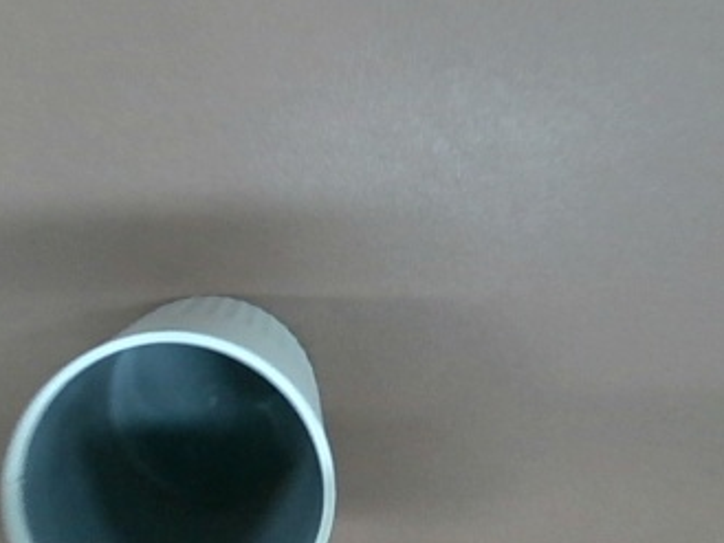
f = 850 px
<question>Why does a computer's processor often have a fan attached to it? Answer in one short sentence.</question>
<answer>The fan carries away heat so the processor doesn't get too hot.</answer>
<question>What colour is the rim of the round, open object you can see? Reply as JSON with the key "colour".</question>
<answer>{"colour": "white"}</answer>
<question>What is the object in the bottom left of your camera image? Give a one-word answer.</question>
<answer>Cup</answer>
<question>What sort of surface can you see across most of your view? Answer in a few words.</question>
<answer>A plain, greyish-brown surface</answer>
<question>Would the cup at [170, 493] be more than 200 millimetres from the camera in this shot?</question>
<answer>Yes</answer>
